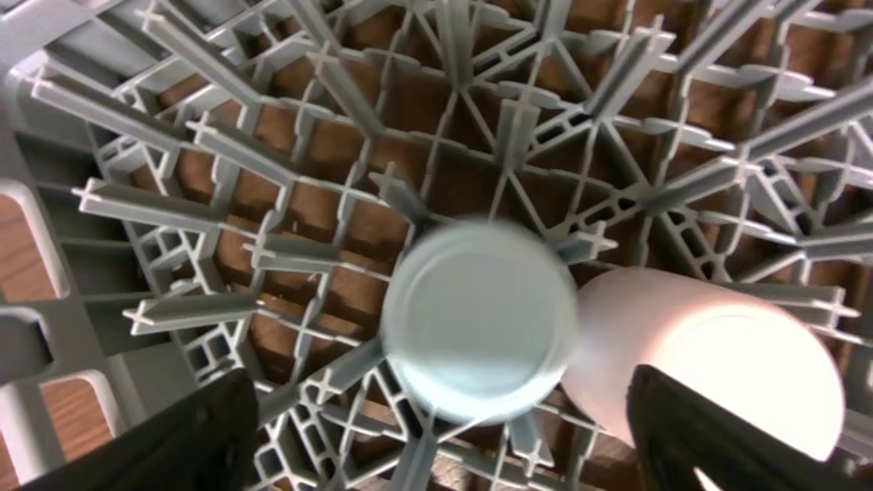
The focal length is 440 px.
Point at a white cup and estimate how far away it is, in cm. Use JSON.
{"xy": [709, 368], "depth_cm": 12.1}
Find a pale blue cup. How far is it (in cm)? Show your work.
Position in the image: (478, 321)
Edges: (474, 421), (484, 221)
Size in the image = sqrt((484 - 474)^2 + (421 - 221)^2) = 200 px
Physical size: about 6.2 cm
Distance from the camera = focal length * physical size / size in the image = 440 * 6.2 / 200 = 13.6 cm
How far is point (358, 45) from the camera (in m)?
0.254
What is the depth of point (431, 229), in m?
0.232
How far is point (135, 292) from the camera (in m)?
0.234
